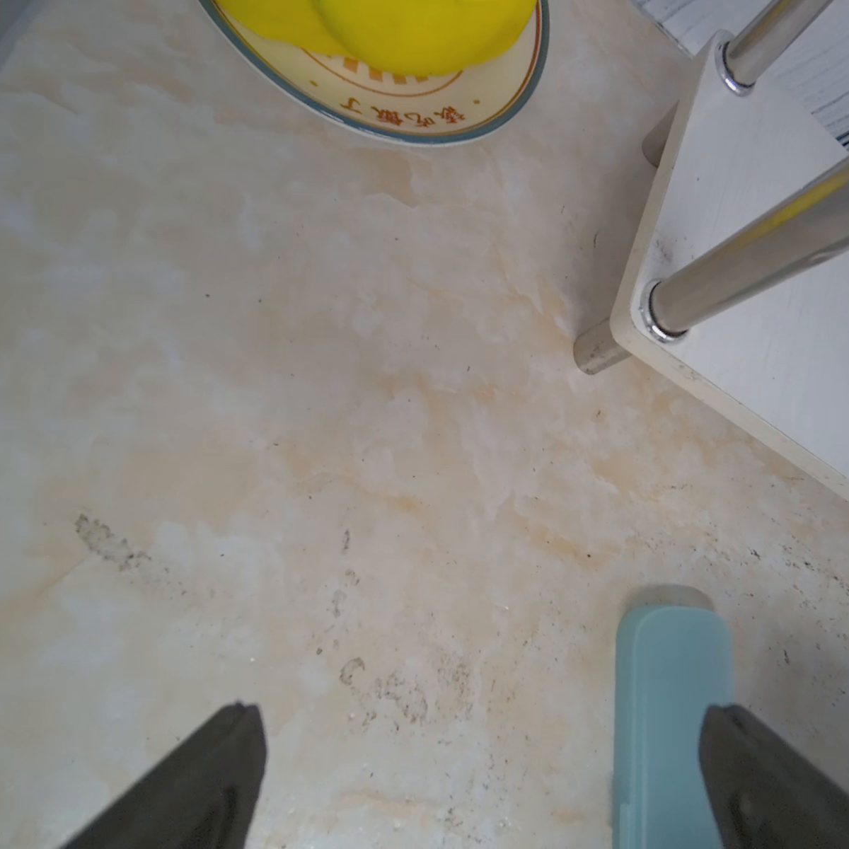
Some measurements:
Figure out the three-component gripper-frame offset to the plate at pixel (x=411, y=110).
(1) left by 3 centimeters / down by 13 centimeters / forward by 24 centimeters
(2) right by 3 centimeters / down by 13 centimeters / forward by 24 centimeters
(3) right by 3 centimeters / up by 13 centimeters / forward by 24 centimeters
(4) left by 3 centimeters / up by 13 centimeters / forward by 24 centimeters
4
